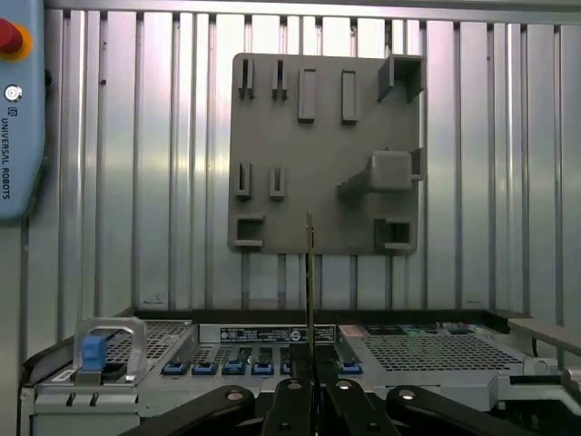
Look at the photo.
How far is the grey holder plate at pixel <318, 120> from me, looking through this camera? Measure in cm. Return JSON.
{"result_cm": 39.1}
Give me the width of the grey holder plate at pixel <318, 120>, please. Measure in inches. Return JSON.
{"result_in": 7.9}
